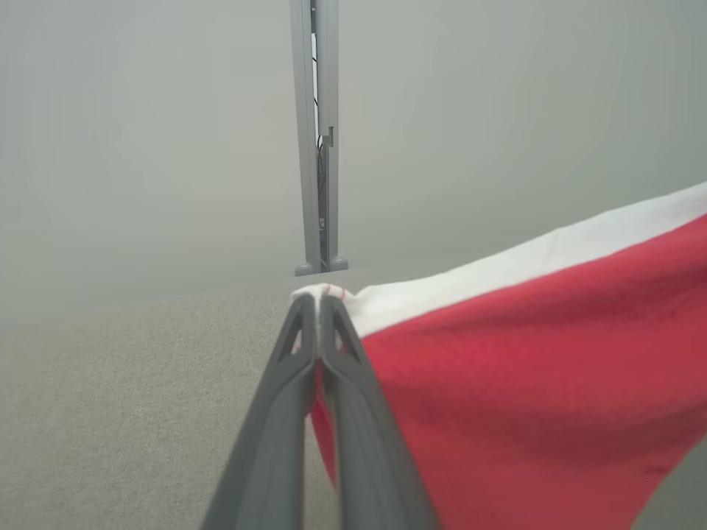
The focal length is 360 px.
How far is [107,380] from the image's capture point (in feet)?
0.896

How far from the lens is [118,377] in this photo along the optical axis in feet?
0.906

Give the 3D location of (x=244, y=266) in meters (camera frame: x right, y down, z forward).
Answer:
(-0.215, 0.004, 0.699)

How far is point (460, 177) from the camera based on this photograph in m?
0.741

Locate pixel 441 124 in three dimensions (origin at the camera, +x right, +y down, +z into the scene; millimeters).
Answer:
(160, -257, 683)

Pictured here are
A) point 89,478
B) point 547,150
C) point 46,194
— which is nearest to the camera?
point 89,478

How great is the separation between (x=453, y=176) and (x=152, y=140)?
21.53 inches

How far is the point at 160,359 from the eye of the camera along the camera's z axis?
296 mm

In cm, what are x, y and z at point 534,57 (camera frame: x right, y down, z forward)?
(31.9, -36.6, 66.8)

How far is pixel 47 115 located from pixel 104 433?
1.715ft

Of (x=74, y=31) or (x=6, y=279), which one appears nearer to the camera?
(x=74, y=31)

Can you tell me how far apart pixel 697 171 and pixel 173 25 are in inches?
43.60

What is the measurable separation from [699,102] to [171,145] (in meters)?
1.037

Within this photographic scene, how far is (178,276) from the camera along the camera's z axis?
0.670 meters

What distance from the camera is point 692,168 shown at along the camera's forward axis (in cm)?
85.3

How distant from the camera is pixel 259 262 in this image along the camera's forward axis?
0.704 metres

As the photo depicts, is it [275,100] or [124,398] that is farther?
[275,100]

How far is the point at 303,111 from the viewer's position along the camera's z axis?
0.609 meters

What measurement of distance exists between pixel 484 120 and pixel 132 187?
64.0cm

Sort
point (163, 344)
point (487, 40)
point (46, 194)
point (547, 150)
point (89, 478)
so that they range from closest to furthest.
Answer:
point (89, 478) < point (163, 344) < point (46, 194) < point (487, 40) < point (547, 150)

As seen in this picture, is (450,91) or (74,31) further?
(450,91)

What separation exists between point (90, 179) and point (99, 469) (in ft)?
1.696

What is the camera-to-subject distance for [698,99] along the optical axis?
2.535 feet
